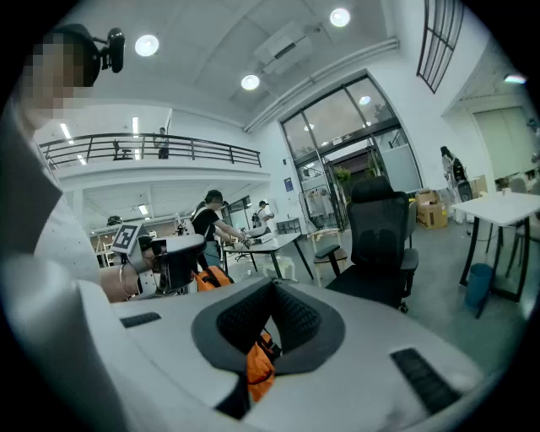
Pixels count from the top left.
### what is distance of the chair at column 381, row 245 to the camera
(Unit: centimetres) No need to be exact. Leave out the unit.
76

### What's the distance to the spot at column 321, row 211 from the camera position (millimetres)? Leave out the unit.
3771

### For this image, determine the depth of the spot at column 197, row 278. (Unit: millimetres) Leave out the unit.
222

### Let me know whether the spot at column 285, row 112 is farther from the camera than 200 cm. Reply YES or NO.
YES.

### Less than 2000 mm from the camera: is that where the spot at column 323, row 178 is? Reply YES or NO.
NO.

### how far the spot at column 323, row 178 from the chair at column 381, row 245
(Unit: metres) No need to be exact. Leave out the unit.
3.42

